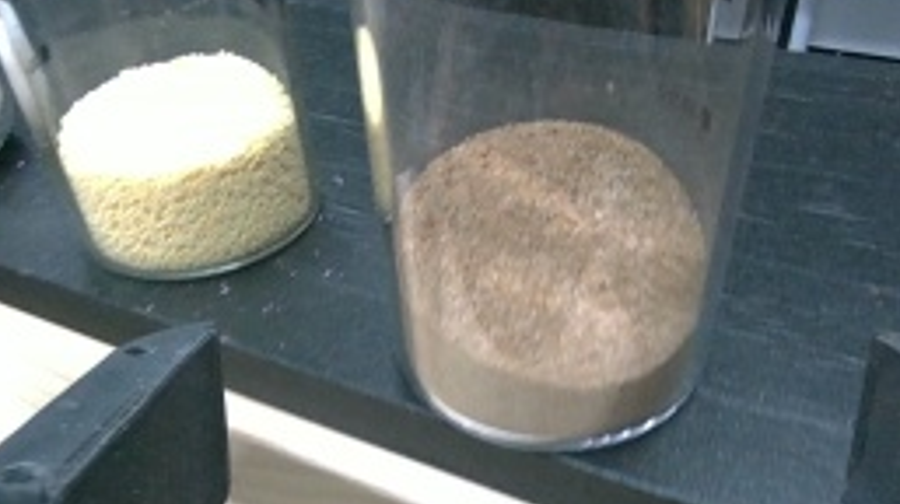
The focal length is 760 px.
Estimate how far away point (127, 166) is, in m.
0.152
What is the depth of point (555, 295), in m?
0.111
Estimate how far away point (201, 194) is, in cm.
15.8
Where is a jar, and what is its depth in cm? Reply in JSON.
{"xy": [569, 12], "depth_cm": 8.8}
